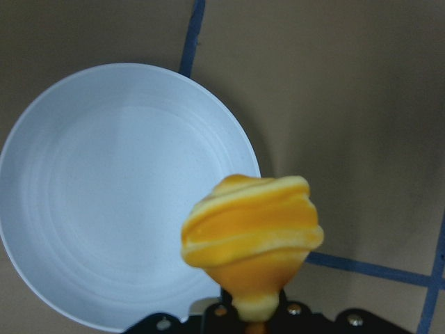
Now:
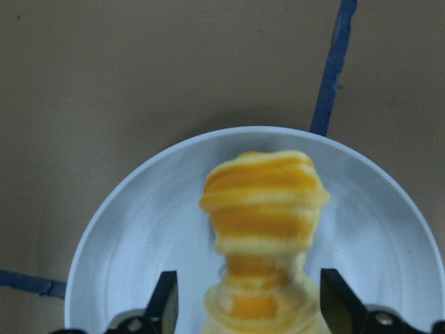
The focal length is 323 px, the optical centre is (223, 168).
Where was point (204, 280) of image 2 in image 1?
[101, 183]
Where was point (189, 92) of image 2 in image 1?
[92, 47]
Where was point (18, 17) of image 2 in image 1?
out of view
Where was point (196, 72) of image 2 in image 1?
[96, 32]
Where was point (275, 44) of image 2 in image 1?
[152, 13]
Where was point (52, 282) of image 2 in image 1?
out of view
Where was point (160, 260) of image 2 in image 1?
[69, 167]
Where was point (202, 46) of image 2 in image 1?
[101, 14]
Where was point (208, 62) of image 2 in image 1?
[105, 25]
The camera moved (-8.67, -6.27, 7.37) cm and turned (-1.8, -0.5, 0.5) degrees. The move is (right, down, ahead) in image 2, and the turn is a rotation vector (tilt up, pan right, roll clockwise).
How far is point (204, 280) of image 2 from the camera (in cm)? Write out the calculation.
Same point in image 1: (101, 183)
Lens distortion: small
Without the rotation = (101, 183) rotated by (1.8, 0.5, -0.5) degrees = (104, 174)
Shift in y = 174 - 280 = -106 px
Pixels from centre = 174 - 168 = 6 px
Depth = (focal length · move down - pixels from centre · move ahead) / shift = (323 · (-6.27) - 6 · 7.37) / (-106) = (-2025.21 - 44.22) / (-106) = -2069.43 / (-106) = 19.5 cm
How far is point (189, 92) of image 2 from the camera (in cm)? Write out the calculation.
Same point in image 1: (92, 47)
Lens distortion: small
Without the rotation = (92, 47) rotated by (1.8, 0.5, -0.5) degrees = (93, 37)
Shift in x = 93 - 189 = -96 px
Pixels from centre = 93 - 223 = -130 px
Depth = (focal length · move right - pixels from centre · move ahead) / shift = (323 · (-8.67) - (-130) · 7.37) / (-96) = (-2800.41 - (-958.1)) / (-96) = -1842.31 / (-96) = 19.2 cm
